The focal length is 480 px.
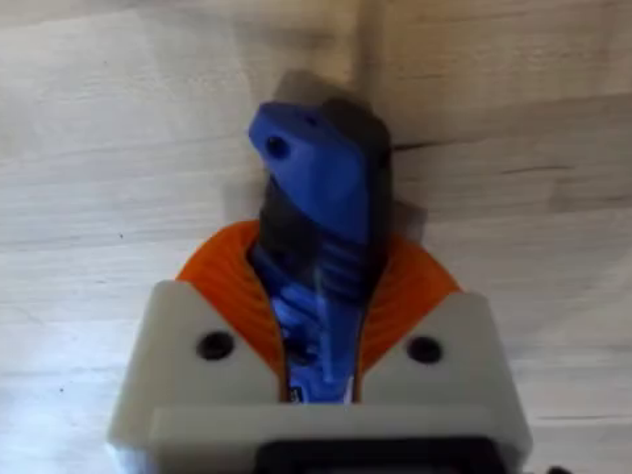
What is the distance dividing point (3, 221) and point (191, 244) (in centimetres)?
8.3

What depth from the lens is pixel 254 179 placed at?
7.36 inches

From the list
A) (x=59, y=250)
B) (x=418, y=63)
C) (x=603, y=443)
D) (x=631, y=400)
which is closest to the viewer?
(x=418, y=63)

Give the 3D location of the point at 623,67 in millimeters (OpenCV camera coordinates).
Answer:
(98, -54, 154)

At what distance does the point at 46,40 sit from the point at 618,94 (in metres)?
0.190

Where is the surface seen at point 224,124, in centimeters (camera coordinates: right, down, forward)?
(-3.3, -4.1, 17.3)

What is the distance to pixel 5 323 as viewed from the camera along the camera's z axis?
0.248m

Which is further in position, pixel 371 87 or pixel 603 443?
pixel 603 443

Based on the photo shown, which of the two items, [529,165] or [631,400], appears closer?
[529,165]

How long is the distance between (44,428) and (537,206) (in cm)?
31.9

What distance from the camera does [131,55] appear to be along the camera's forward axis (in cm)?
16.0

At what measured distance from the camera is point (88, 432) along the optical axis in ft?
1.012

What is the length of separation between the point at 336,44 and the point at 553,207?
10.4 centimetres

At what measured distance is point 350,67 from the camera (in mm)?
159

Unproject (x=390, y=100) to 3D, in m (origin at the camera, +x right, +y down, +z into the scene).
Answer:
(0.025, -0.047, 0.165)

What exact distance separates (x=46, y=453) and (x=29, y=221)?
0.678 ft

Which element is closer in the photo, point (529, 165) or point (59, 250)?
point (529, 165)

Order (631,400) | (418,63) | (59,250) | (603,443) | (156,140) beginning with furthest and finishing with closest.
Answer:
(603,443), (631,400), (59,250), (156,140), (418,63)

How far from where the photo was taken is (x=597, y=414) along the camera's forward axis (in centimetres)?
26.3

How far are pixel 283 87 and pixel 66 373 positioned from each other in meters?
0.213

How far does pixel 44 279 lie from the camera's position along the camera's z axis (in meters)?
0.227

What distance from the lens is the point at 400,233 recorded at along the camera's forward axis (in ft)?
0.651

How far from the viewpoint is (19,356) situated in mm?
264
